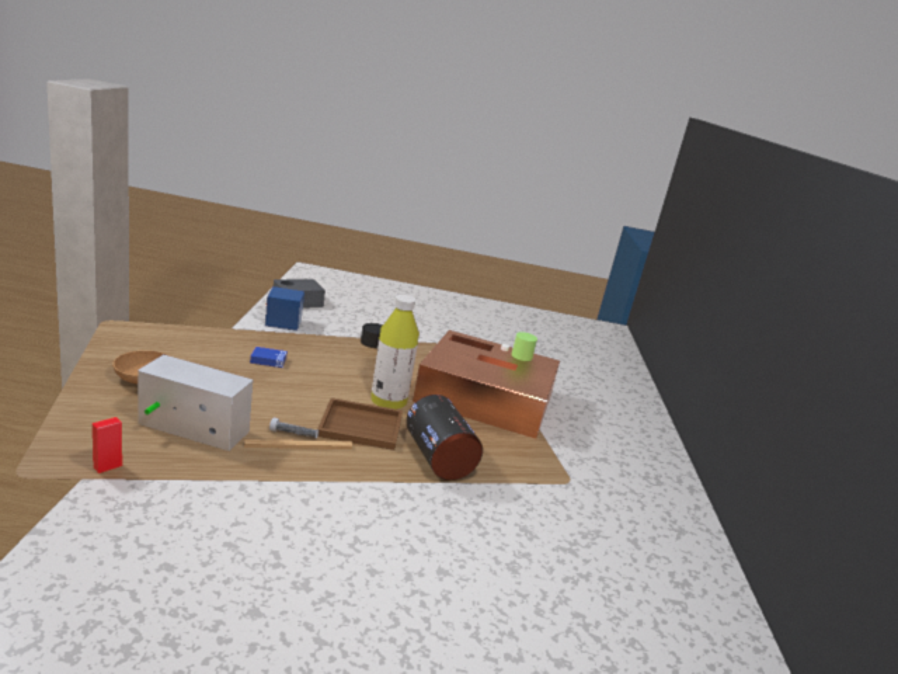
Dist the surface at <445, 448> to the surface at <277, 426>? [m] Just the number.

0.239

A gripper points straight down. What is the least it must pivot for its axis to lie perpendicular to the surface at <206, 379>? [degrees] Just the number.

0

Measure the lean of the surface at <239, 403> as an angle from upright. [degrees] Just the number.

1

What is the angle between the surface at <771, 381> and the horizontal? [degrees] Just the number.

90

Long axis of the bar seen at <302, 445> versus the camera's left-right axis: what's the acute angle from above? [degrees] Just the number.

14

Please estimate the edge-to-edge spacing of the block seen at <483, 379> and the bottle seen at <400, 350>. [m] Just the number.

0.008

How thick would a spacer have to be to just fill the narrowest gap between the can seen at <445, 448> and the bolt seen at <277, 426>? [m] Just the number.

0.122

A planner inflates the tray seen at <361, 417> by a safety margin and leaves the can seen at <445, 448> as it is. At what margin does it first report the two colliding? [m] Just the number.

0.014

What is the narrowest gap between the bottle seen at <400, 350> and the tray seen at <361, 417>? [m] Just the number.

0.018

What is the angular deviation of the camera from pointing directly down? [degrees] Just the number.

67

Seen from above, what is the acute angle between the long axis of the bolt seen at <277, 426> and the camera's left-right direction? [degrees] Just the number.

7

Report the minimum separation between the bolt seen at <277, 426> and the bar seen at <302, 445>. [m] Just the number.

0.007

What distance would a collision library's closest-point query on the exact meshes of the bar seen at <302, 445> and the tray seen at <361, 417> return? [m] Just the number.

0.007

